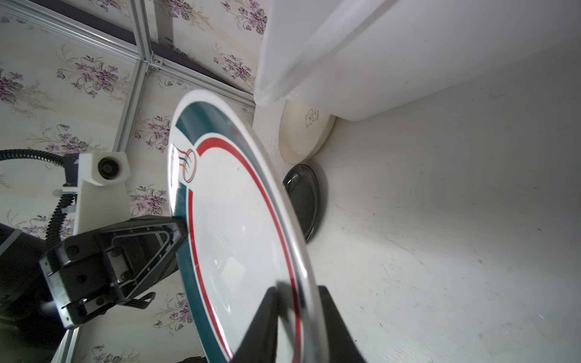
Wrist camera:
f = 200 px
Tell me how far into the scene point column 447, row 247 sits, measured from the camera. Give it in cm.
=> Looking through the camera, point column 447, row 247 is about 17.2 cm away.
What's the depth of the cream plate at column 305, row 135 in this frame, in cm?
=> Measured from the camera, the cream plate at column 305, row 135 is 41.7 cm away.
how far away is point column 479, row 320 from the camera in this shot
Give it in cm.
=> The distance from the camera to point column 479, row 320 is 14.8 cm.
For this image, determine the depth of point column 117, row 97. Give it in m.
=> Along the camera's viewing axis, point column 117, row 97 is 0.649 m out.
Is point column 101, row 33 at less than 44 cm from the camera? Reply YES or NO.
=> NO
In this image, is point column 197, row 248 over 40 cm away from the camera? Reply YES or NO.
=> NO
